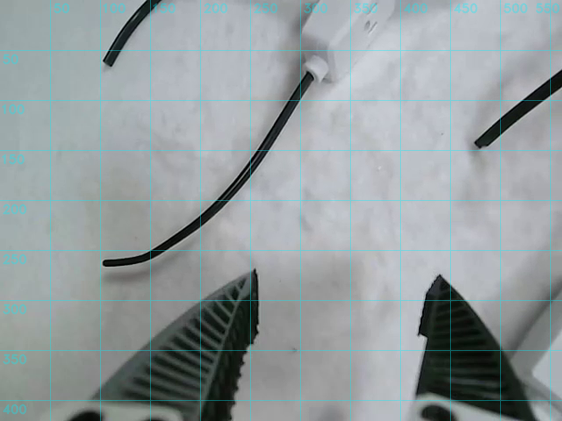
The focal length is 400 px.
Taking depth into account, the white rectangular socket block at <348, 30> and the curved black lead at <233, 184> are 7 centimetres apart.
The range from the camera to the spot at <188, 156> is 17 centimetres.
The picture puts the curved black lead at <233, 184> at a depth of 16 centimetres.
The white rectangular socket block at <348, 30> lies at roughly 15 centimetres from the camera.
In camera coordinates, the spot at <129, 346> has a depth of 16 centimetres.
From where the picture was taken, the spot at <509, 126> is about 14 centimetres away.
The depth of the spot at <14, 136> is 19 centimetres.
